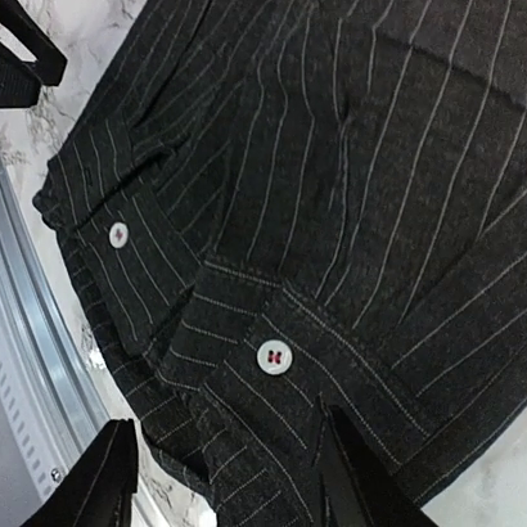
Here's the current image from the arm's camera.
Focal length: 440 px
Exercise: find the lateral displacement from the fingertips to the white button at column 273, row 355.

Right by 0.020 metres

